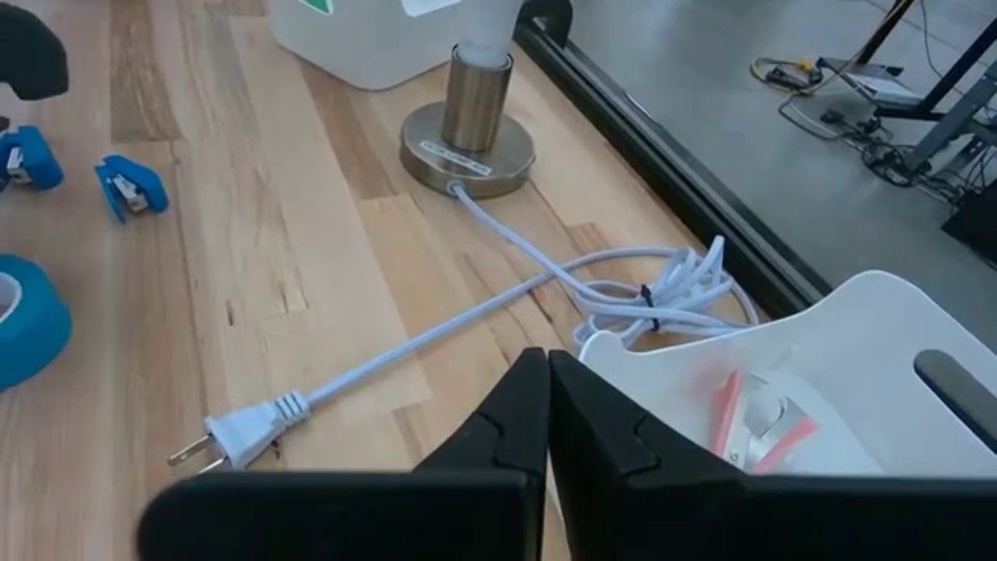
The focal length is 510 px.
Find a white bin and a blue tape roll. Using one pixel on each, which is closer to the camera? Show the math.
White bin: pixel (832, 352), depth ≈ 27.2 cm
Blue tape roll: pixel (36, 324), depth ≈ 21.1 cm
Depths: 21.1 < 27.2
Closer: blue tape roll
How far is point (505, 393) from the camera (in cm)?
8.0
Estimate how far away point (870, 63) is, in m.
2.90
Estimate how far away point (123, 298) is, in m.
0.25
